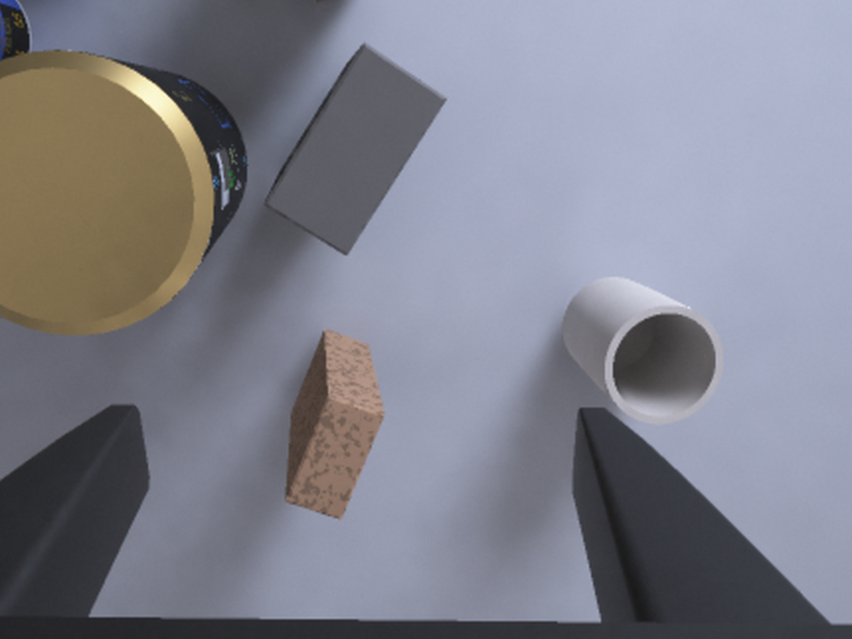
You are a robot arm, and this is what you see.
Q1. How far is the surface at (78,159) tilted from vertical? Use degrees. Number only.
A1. 90

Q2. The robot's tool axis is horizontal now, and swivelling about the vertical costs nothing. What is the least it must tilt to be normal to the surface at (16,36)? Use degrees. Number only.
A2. 1

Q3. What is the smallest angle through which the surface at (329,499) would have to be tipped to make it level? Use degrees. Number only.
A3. 0

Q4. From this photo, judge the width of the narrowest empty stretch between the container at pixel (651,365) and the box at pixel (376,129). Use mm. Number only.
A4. 96

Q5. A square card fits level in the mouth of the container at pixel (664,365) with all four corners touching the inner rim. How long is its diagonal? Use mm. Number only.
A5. 36

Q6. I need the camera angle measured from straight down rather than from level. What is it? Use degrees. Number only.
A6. 15

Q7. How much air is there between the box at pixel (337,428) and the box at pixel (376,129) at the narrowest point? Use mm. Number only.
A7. 46

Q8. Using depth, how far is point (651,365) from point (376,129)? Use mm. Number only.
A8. 176

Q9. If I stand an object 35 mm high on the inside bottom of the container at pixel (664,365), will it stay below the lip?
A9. Yes

